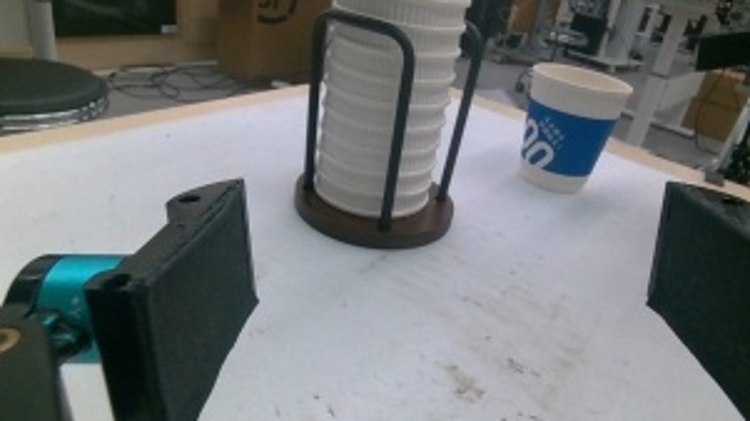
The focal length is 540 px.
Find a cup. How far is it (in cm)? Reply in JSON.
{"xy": [576, 98], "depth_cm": 40.9}
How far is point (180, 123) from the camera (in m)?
0.447
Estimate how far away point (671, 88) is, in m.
2.652
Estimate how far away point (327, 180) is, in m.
0.339
